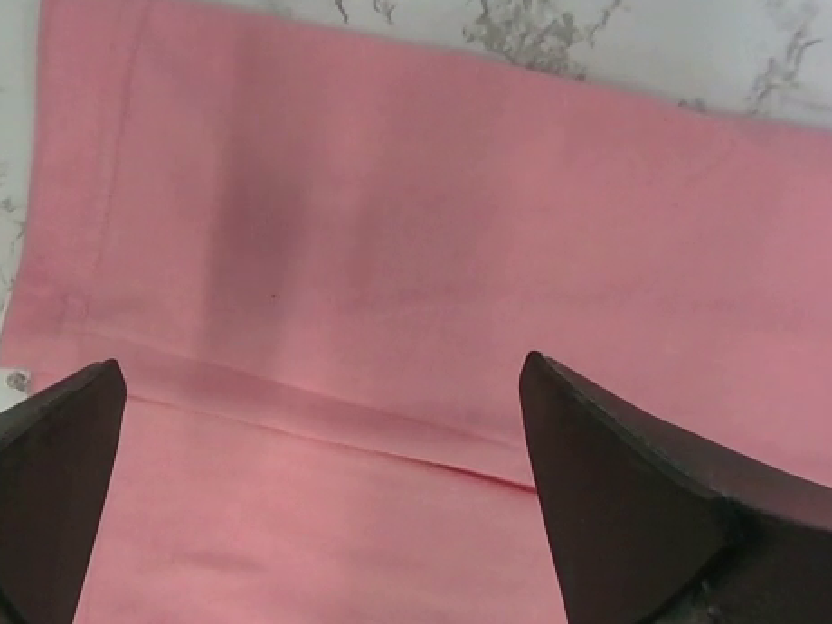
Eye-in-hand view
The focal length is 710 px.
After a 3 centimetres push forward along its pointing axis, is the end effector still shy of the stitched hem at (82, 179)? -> yep
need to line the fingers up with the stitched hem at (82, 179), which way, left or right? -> left
